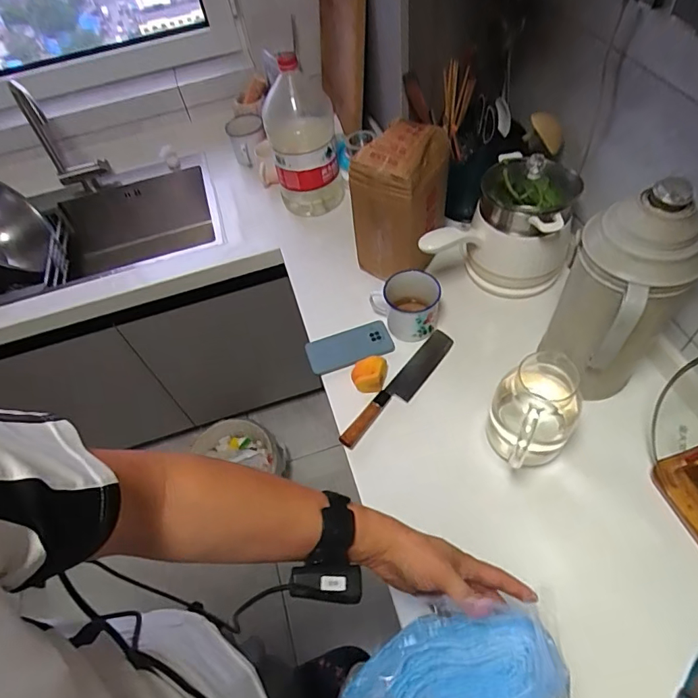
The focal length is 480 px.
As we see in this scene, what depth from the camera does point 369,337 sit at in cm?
95.2

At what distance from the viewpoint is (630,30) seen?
2.321 ft

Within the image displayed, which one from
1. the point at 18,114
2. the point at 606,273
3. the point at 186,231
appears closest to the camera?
the point at 606,273

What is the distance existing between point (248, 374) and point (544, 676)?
1168mm

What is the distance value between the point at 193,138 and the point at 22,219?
0.511 meters

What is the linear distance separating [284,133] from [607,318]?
0.864 metres

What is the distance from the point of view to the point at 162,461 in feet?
1.393

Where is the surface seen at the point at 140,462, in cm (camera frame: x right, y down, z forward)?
(-18.2, 9.9, 41.7)

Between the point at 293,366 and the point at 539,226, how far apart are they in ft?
2.881

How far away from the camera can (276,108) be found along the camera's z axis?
43.51 inches

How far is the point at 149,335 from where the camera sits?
1245 mm

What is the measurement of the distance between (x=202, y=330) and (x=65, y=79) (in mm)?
686

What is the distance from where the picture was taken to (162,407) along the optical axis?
4.635 feet

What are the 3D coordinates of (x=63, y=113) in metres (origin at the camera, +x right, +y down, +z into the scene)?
(-0.745, -0.614, 1.245)

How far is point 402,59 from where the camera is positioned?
0.986 m

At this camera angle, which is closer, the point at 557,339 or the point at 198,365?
the point at 557,339

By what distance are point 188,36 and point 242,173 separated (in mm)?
374

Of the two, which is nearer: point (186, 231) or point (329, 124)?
point (329, 124)

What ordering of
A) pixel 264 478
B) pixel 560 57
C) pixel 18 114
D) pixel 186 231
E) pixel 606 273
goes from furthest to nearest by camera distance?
pixel 186 231, pixel 18 114, pixel 560 57, pixel 606 273, pixel 264 478

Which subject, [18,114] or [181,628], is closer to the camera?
[181,628]

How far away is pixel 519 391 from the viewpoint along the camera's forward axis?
2.405 ft

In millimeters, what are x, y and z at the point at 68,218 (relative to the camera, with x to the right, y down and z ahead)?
(-794, -370, 1353)

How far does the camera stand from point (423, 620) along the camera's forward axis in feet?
1.571
